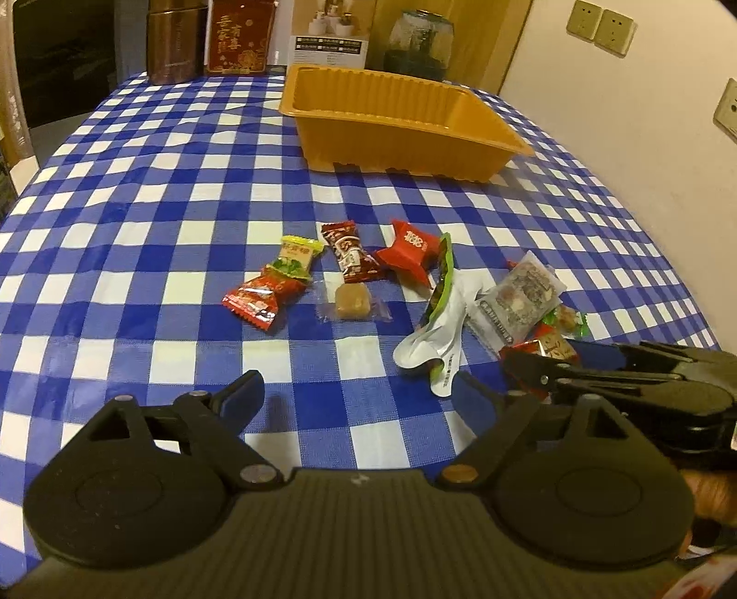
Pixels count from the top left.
Give me the width of the brown sweet at pixel 351,296, please. Report lengths in inches.
0.9 inches
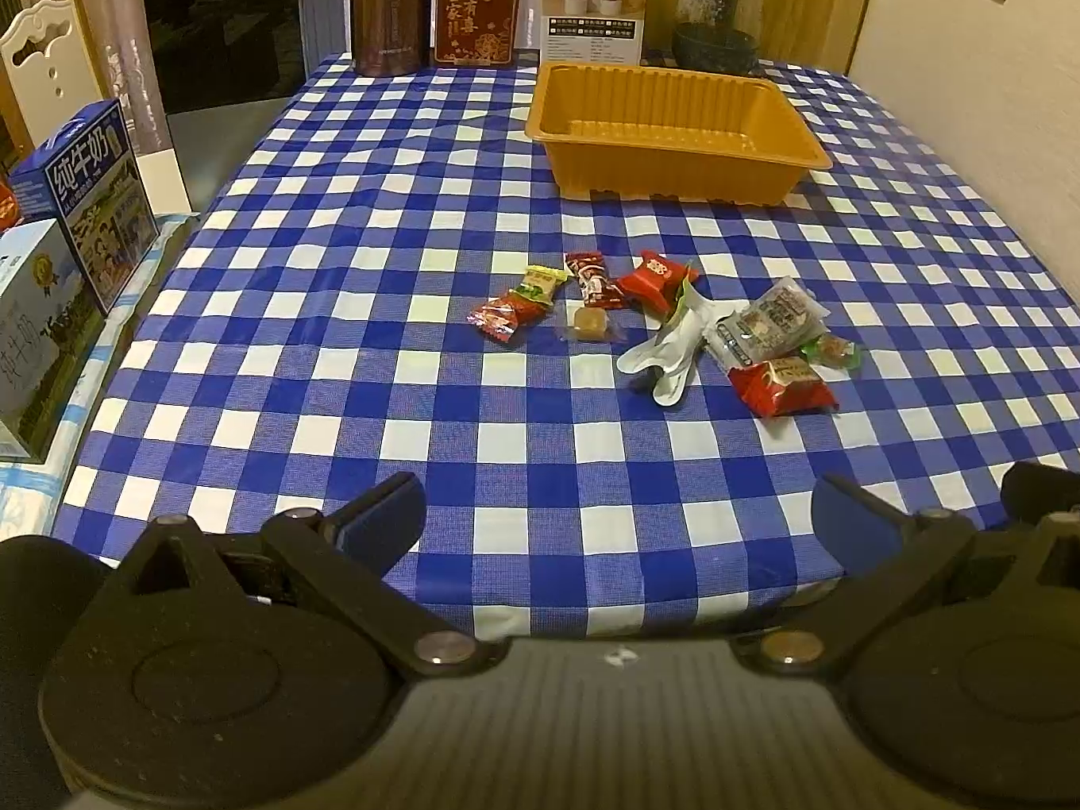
Give me the width of the red packet at pixel 783,384, please. Report lengths in inches.
1.3 inches
